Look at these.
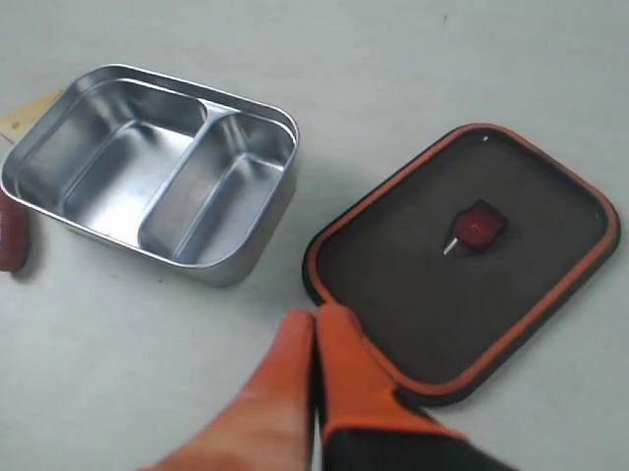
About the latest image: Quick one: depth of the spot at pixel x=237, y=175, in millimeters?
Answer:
427 mm.
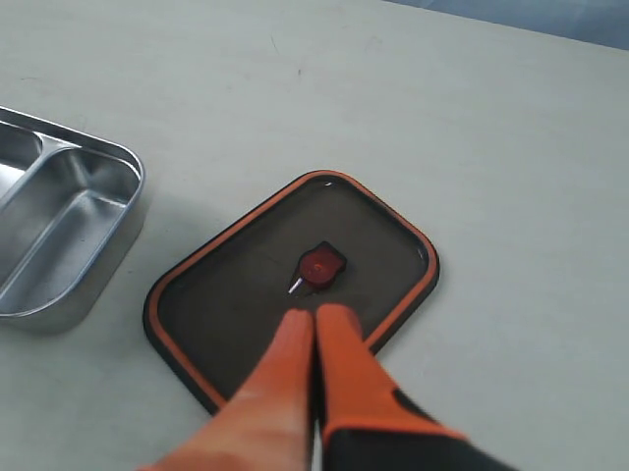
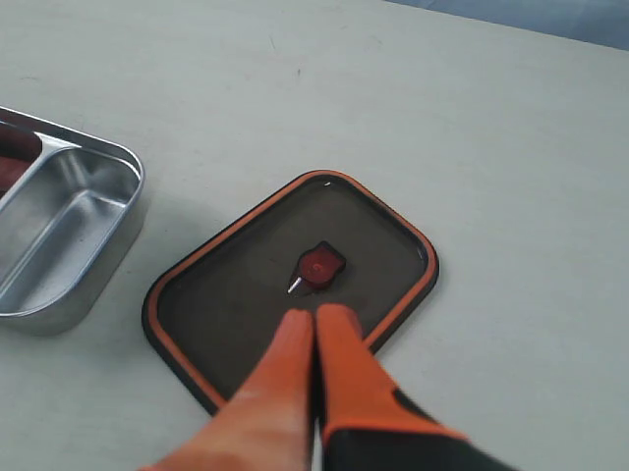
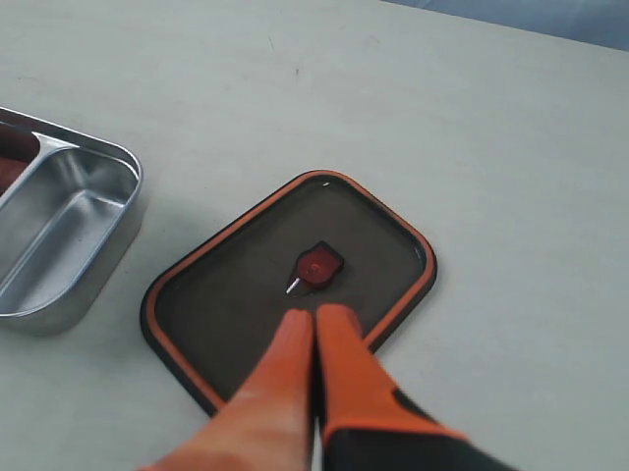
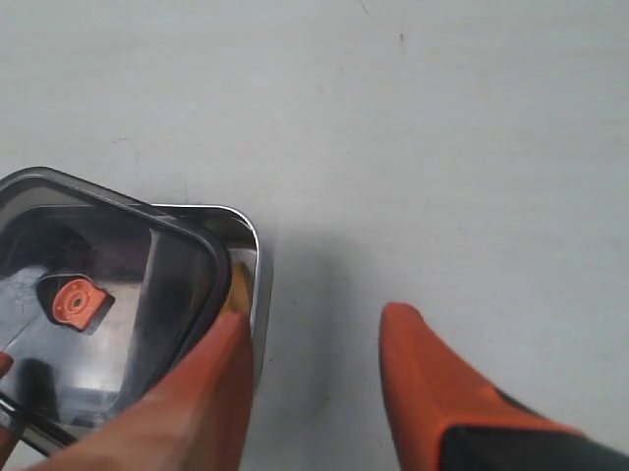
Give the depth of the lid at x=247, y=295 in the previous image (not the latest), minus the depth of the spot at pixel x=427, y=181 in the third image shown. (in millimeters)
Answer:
-96 mm.
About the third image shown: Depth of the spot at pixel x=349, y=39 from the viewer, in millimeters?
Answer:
591 mm.
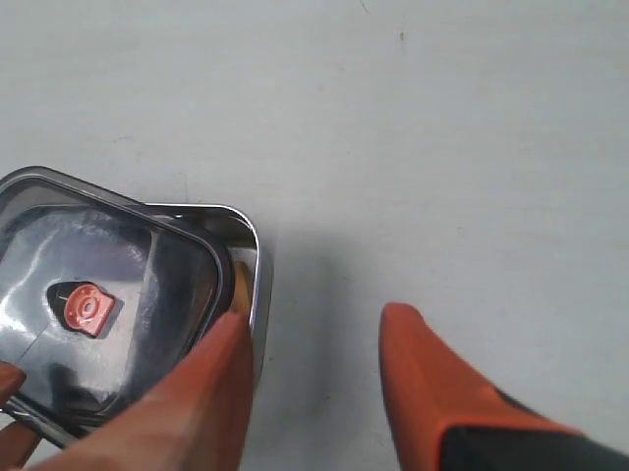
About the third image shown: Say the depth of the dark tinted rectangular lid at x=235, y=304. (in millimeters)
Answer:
369 mm.
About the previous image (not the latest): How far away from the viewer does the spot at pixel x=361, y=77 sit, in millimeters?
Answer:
426 mm.
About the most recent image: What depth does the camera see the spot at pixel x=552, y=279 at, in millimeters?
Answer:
332 mm.
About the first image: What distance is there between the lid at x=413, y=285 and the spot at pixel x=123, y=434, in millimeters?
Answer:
224 mm.
